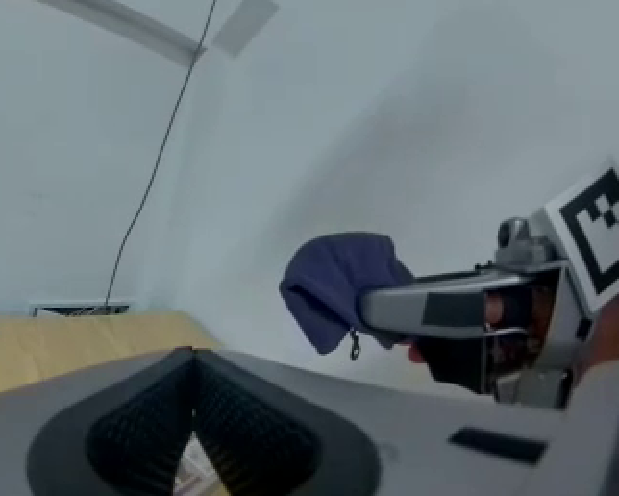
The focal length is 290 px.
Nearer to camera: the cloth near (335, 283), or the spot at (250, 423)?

It's the spot at (250, 423).

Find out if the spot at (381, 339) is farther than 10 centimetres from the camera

Yes

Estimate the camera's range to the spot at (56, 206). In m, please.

It's 0.499 metres away.

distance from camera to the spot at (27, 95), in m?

Its depth is about 0.359 metres.

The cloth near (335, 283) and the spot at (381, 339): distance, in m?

About 0.049 metres.

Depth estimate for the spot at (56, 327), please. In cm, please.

It's roughly 44.9 centimetres from the lens.

